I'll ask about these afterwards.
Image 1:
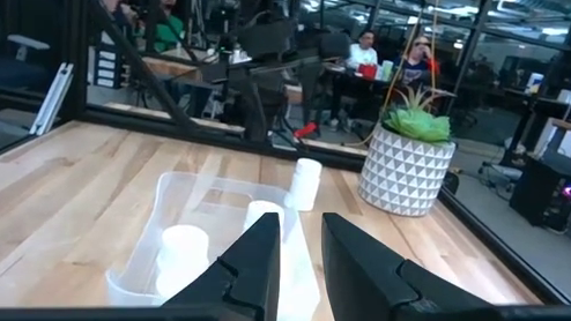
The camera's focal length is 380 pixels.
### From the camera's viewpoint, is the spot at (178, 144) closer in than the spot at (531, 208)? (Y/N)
Y.

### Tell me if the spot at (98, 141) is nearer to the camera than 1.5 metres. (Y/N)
Y.

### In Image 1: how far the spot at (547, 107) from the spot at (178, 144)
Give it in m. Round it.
3.3

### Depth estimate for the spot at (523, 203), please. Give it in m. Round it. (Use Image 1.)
3.0

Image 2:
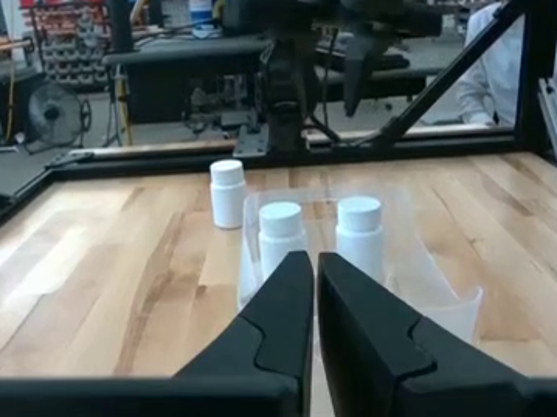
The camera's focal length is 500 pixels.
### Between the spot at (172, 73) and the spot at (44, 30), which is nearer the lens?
spot at (172, 73)

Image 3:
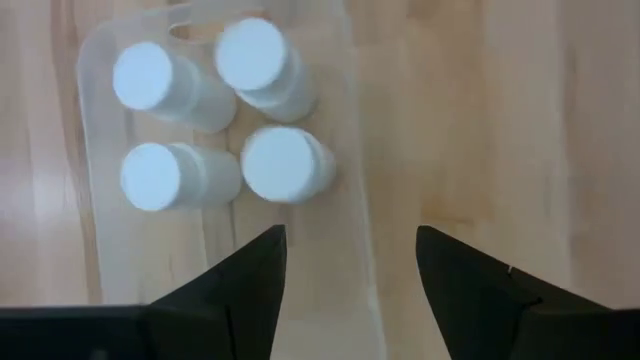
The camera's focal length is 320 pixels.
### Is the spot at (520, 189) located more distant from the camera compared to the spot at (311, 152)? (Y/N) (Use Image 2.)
N.

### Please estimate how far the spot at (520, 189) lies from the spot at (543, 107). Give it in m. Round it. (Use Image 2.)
0.2

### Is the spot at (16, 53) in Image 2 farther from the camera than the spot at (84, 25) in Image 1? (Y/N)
Y.

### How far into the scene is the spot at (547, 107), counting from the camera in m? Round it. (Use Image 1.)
3.1

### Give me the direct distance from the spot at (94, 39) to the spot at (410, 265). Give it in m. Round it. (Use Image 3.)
0.3

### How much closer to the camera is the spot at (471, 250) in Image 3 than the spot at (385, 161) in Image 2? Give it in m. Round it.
0.7

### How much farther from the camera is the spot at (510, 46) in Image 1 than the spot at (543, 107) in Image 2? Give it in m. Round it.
3.2

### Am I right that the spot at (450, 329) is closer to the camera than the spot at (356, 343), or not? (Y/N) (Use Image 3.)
Y.

